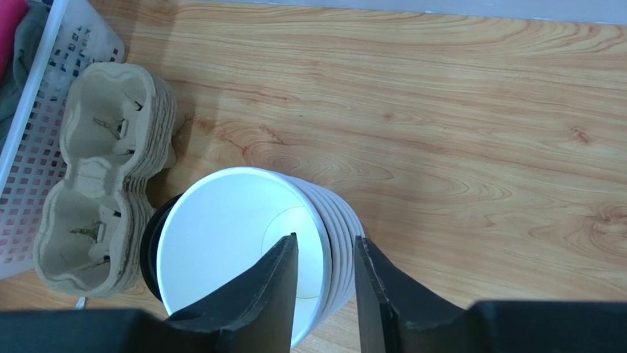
| distance from fingertips to the white perforated basket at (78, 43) (metres) | 0.360 |
